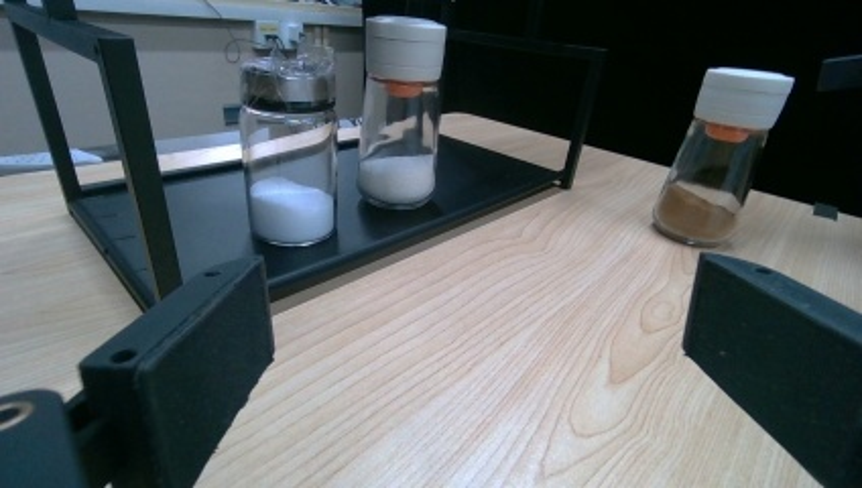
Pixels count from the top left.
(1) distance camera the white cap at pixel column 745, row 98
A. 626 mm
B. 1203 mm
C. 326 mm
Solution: C. 326 mm
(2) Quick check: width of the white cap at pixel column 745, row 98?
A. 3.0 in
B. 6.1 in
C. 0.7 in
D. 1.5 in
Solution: D. 1.5 in
